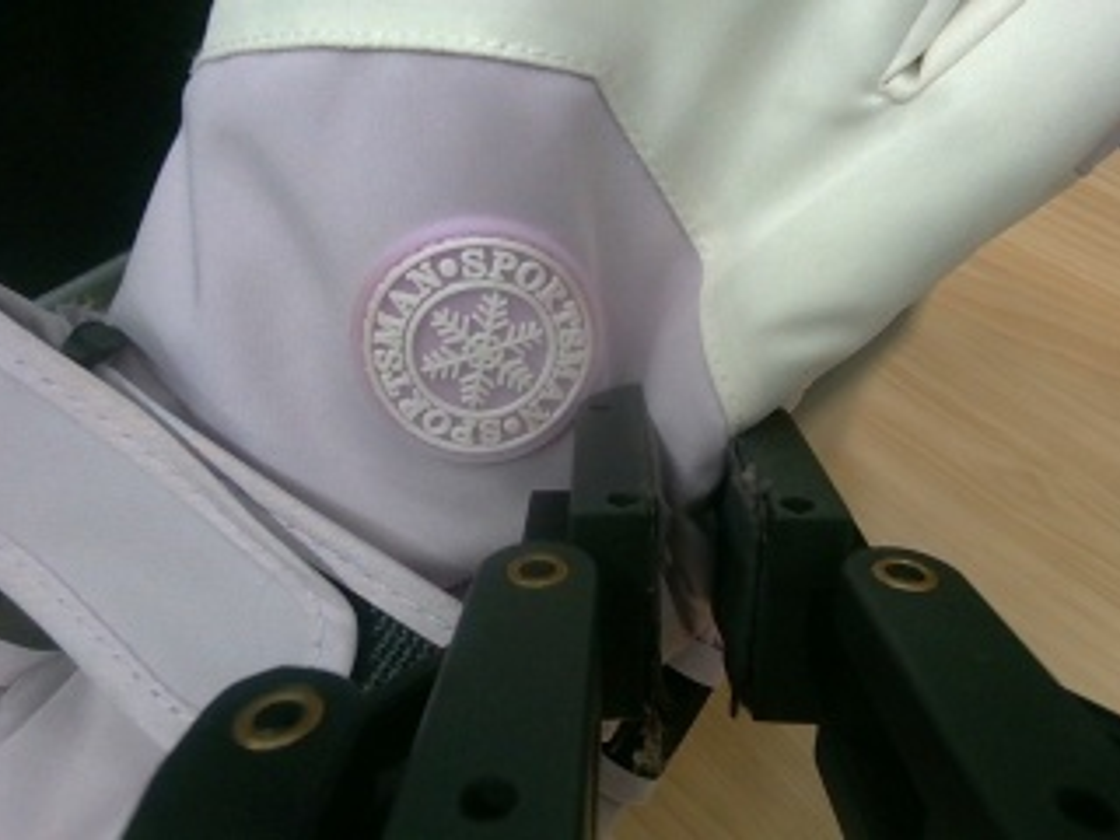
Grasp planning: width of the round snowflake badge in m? approximately 0.027 m
